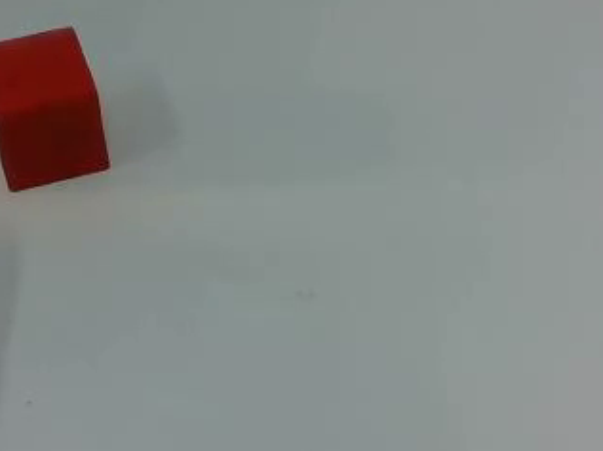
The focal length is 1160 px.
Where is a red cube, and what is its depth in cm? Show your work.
Location: (37, 84)
Opposite edges: (25, 36), (61, 180)
Span in pixels = sqrt((61 - 25)^2 + (180 - 36)^2) = 148 px
True span: about 6.8 cm
Depth = focal length * true span / span in pixels = 1160 * 6.8 / 148 = 53.3 cm
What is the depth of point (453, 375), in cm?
46.7
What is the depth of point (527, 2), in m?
0.618
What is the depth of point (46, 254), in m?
0.518
